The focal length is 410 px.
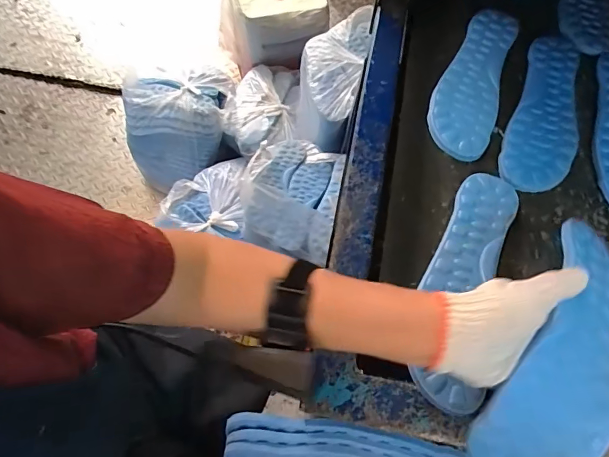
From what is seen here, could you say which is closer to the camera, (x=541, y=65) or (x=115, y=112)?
(x=541, y=65)

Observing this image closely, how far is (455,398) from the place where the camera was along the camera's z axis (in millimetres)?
377

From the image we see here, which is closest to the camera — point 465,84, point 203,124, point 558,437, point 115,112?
point 558,437

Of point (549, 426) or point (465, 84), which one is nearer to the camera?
point (549, 426)

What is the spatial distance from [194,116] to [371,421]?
91.8 centimetres

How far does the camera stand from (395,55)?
54.5cm

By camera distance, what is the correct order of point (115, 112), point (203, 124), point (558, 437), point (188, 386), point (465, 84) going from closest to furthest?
point (558, 437) → point (188, 386) → point (465, 84) → point (203, 124) → point (115, 112)

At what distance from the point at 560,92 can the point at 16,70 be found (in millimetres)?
1531

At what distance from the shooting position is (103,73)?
1336mm

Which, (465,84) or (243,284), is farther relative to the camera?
(465,84)

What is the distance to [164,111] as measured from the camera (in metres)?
1.073

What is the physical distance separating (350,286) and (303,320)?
4.6 centimetres

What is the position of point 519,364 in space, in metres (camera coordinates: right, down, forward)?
(0.169, 0.106, 0.321)

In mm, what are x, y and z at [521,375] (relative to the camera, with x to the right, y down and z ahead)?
(169, 115, 319)

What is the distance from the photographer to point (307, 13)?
41.80 inches

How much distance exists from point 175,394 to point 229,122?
2.599ft

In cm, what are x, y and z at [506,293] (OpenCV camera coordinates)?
(15.1, 4.8, 30.5)

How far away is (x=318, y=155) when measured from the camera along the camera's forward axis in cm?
92.9

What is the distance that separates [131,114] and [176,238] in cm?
87.1

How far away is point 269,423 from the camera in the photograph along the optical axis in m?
0.421

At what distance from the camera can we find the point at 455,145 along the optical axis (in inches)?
19.77

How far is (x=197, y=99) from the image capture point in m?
1.082

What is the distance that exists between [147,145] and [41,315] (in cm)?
94.6
